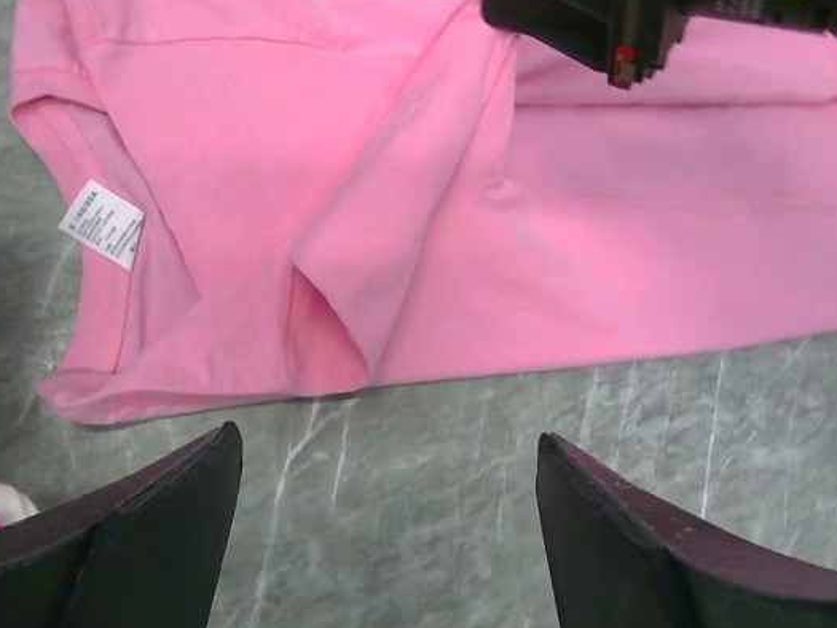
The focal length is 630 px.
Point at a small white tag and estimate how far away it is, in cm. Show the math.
Pixel: (104, 222)
Opposite edges: (72, 202), (138, 241)
Size in the image = sqrt((138 - 72)**2 + (241 - 202)**2) = 77 px
Actual size ~ 3.8 cm
Depth = focal length * actual size / size in the image = 630 * 3.8 / 77 = 31.1 cm
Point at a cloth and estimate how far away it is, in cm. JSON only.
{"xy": [391, 192], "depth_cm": 32.0}
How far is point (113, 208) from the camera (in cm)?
32.1
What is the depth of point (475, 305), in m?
0.386
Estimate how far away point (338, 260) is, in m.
0.313
